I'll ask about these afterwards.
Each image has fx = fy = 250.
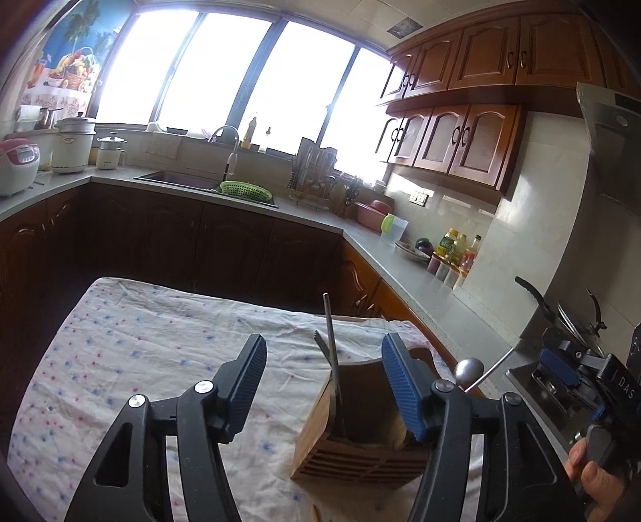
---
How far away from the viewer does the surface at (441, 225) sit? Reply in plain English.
From the lens, the surface at (441, 225) is about 58.6 inches away.
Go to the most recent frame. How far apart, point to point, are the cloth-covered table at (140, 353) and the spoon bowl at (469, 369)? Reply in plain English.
The distance separating the cloth-covered table at (140, 353) and the spoon bowl at (469, 369) is roughly 18.1 inches.
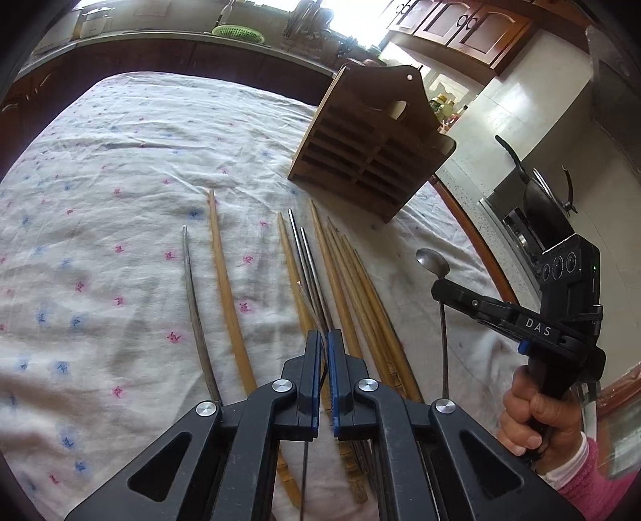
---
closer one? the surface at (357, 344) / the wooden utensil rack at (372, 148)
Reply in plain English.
Of the two, the surface at (357, 344) and the wooden utensil rack at (372, 148), the one nearest the camera is the surface at (357, 344).
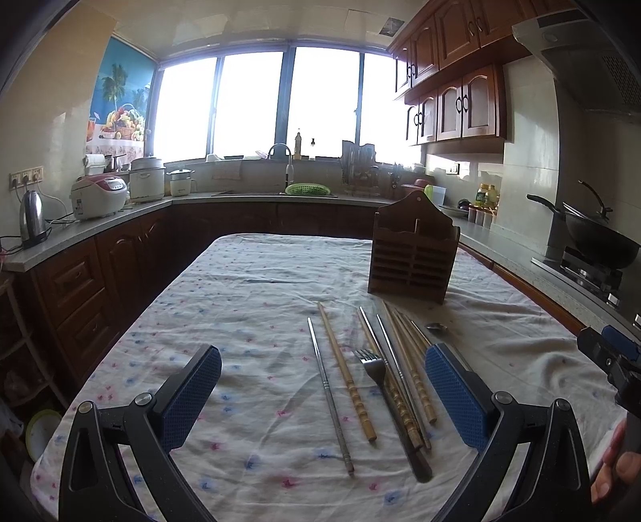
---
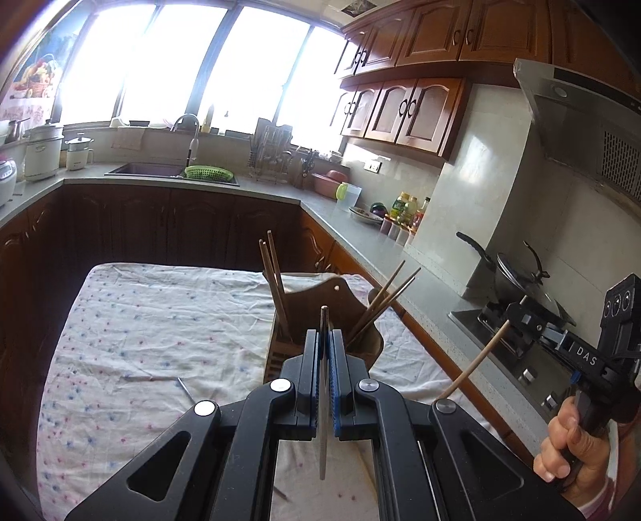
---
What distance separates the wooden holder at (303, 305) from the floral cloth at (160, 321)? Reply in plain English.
The straight-line distance between the wooden holder at (303, 305) and the floral cloth at (160, 321) is 11.6 inches.
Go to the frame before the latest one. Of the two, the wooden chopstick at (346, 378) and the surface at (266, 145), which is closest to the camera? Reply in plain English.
Of the wooden chopstick at (346, 378) and the surface at (266, 145), the shallower in depth is the wooden chopstick at (346, 378).
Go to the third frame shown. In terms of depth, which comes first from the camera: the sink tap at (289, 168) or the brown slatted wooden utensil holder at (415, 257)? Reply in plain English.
Between the sink tap at (289, 168) and the brown slatted wooden utensil holder at (415, 257), the lens is nearest to the brown slatted wooden utensil holder.
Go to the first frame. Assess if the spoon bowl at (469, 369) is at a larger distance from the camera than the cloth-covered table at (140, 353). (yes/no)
no
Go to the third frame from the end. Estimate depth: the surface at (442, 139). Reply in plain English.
The surface at (442, 139) appears at a camera distance of 10.0 inches.
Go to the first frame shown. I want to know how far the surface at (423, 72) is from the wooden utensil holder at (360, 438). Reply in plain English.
A string stretched from the surface at (423, 72) to the wooden utensil holder at (360, 438) would measure 70.5 inches.
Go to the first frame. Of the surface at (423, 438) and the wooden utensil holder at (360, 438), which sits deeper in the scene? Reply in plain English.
For the surface at (423, 438) versus the wooden utensil holder at (360, 438), the deeper object is the wooden utensil holder at (360, 438).
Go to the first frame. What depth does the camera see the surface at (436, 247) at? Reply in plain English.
From the lens, the surface at (436, 247) is about 58.5 inches away.
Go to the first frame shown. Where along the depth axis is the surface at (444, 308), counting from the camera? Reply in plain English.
The distance from the camera to the surface at (444, 308) comes out to 29.6 inches.
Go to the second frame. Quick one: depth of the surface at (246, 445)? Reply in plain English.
Along the camera's viewing axis, the surface at (246, 445) is 2.0 inches out.
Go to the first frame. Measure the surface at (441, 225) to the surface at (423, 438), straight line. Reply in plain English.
Measured in 3D, the distance from the surface at (441, 225) to the surface at (423, 438) is 65.0 inches.
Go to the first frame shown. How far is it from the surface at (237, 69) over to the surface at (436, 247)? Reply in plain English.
The direct distance between the surface at (237, 69) and the surface at (436, 247) works out to 81.1 inches.
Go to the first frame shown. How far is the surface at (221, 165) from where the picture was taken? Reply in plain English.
The z-distance from the camera to the surface at (221, 165) is 61.3 inches.
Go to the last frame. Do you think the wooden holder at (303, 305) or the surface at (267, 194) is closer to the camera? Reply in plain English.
In the comparison between the wooden holder at (303, 305) and the surface at (267, 194), the closer to the camera is the wooden holder at (303, 305).
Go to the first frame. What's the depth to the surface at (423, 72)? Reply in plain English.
Measured from the camera, the surface at (423, 72) is 42.6 inches away.
